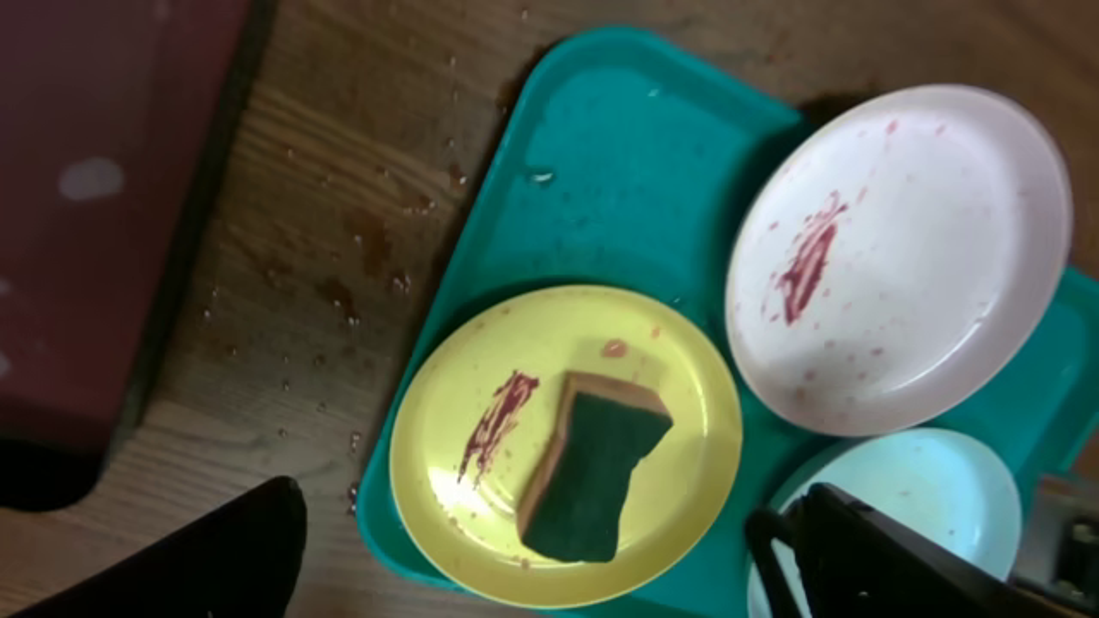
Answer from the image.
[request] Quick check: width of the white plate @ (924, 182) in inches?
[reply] 7.4 inches
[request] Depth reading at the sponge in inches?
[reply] 10.9 inches
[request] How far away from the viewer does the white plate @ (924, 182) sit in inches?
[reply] 11.3 inches
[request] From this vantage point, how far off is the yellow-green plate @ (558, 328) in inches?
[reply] 11.4 inches
